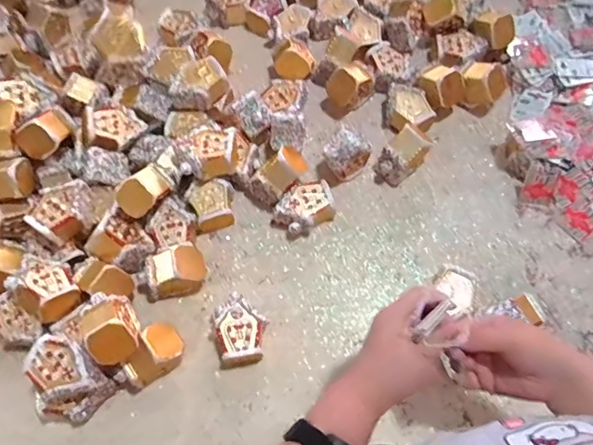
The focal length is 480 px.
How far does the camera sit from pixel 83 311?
0.556m

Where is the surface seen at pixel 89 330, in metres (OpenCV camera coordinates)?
(-0.222, 0.116, 0.523)

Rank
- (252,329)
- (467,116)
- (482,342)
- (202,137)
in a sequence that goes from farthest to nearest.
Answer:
(467,116)
(202,137)
(252,329)
(482,342)

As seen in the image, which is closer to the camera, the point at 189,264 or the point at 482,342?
the point at 482,342

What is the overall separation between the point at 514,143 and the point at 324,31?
0.366 m

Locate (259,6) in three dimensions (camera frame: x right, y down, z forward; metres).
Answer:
(-0.064, -0.370, 0.821)

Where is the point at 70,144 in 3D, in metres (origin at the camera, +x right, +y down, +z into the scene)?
(-0.324, -0.113, 0.696)

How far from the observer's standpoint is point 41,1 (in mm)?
829

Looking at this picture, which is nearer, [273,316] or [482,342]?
[482,342]

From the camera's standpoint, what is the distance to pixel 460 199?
0.713m

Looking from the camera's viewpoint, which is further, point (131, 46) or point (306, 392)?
point (131, 46)

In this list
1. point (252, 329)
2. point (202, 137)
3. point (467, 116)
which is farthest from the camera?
point (467, 116)

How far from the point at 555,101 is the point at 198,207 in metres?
0.563

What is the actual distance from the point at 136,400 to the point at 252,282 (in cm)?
20.6

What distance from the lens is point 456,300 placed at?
0.601 m

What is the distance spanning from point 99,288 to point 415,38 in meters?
0.623

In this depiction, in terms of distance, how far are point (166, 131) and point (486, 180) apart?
1.591 feet

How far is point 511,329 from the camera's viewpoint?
0.437m

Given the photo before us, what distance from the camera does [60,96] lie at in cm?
71.5

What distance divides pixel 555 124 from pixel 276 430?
1.899 ft

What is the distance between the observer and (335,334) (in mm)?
645

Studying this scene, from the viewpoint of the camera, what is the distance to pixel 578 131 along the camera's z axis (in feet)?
2.214

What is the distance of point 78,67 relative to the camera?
0.772 m
